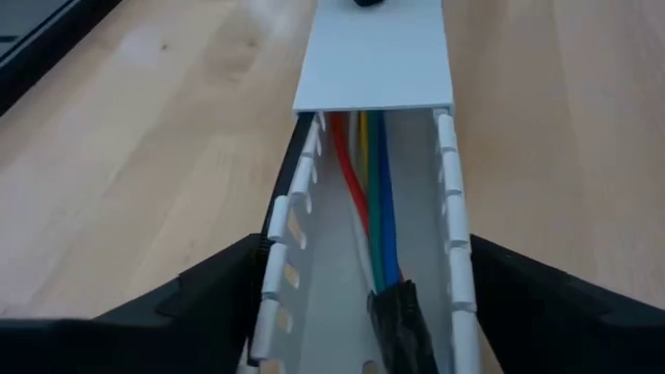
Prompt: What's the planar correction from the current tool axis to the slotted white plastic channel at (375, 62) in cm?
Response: right: 0.5 and up: 5.7

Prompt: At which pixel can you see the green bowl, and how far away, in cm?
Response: Can't see any green bowl.

